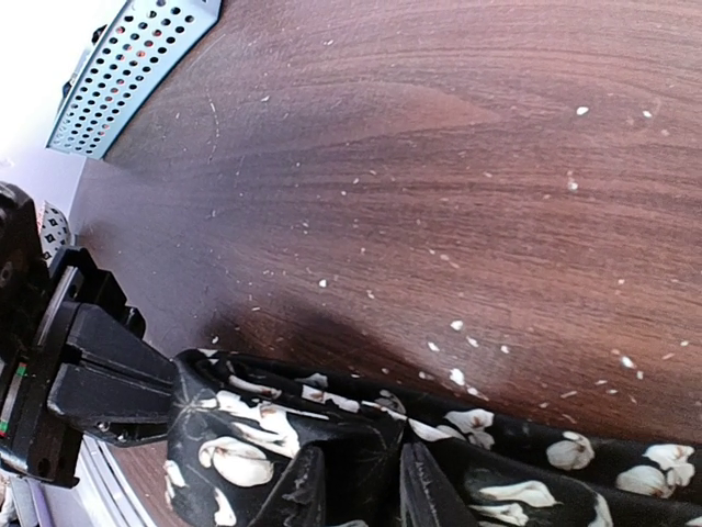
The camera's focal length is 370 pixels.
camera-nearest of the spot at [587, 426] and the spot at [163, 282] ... spot at [587, 426]
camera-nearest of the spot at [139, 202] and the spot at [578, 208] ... spot at [578, 208]
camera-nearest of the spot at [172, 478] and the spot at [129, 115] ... spot at [172, 478]
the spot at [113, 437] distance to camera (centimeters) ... 13
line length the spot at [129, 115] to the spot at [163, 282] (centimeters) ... 25
